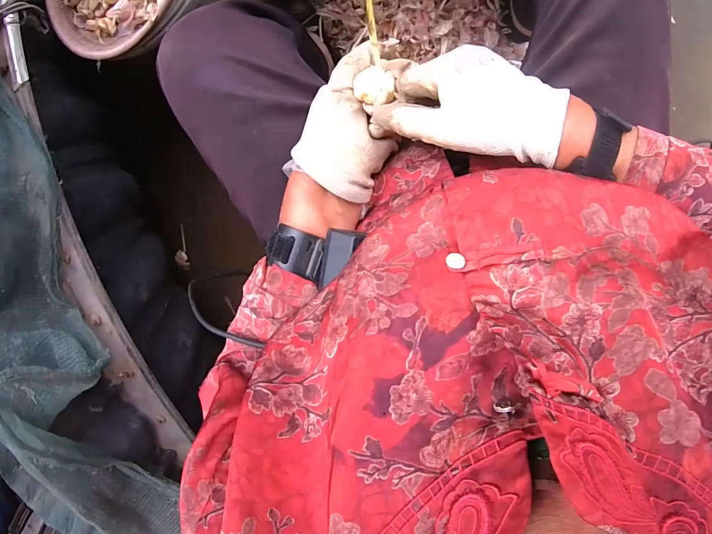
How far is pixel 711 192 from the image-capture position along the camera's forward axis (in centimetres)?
17.4

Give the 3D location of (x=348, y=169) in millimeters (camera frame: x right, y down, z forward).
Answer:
(-7, -75, 294)

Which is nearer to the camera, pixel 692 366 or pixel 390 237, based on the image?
pixel 692 366

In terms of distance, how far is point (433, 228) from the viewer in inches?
8.94

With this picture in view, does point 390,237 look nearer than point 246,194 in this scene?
Yes

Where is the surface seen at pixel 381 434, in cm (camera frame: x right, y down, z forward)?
(1.0, 8.0, 17.1)

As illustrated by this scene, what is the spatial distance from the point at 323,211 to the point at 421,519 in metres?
0.232

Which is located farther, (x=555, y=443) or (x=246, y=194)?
(x=246, y=194)

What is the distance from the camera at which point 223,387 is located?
0.269 m

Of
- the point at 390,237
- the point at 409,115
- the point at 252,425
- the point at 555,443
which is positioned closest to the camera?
the point at 555,443

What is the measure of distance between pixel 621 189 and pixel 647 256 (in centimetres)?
4.6

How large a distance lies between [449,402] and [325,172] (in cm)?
19.3

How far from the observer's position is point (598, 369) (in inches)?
5.82

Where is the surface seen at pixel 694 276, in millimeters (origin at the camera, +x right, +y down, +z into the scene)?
(180, 11, 149)

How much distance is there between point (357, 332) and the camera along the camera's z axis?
0.677 feet

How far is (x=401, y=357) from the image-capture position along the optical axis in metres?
0.191

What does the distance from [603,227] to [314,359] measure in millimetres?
189

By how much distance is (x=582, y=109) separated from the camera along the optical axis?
21.2cm

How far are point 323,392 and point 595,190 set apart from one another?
20.0 centimetres

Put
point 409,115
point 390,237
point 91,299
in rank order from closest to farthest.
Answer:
point 390,237 < point 409,115 < point 91,299

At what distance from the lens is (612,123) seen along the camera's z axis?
0.197 metres

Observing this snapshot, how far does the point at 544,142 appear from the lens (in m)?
0.221

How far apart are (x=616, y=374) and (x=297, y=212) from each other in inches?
9.73
